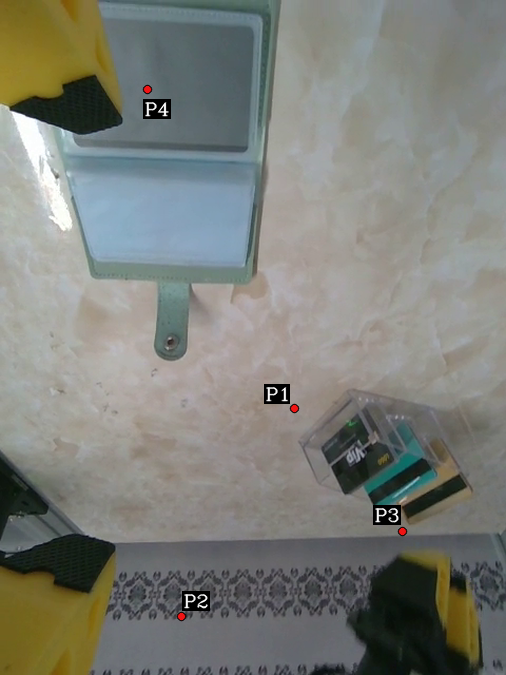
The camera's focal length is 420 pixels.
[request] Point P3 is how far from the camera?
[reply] 692 mm
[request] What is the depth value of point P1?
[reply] 400 mm
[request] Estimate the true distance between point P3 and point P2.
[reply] 390 mm
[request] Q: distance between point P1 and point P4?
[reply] 296 mm
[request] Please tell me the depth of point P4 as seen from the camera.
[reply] 186 mm
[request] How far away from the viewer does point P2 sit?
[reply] 669 mm
